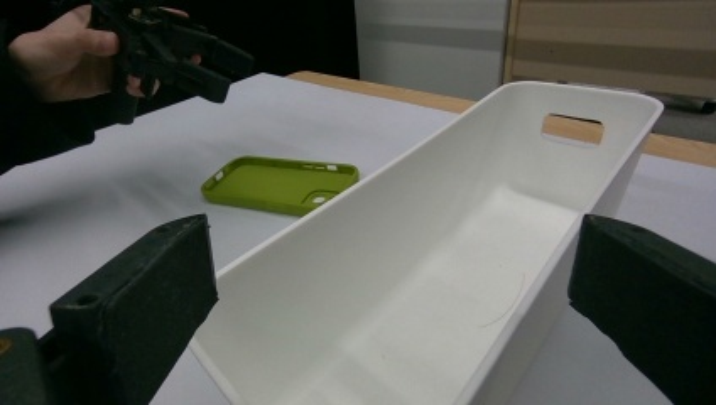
The z-distance from the camera to the case near column 271, row 181 is 38.1 centimeters.
The spot at pixel column 70, row 129 appears at a camera distance of 34.6 centimeters.
The distance of the case near column 271, row 181 from the spot at pixel column 26, row 245 is about 23.2 centimeters.
Measured from the camera, the spot at pixel column 137, row 179 is 42.5 centimeters away.
Relative to the camera, the spot at pixel column 26, row 245 sits at a depth of 34.0 centimeters.
Straight-line distance, the spot at pixel column 598, row 41 to the spot at pixel column 249, row 279: 145.9 centimeters.
The spot at pixel column 468, row 49 is farther from the camera than the spot at pixel column 244, row 333 by 128.9 centimeters.
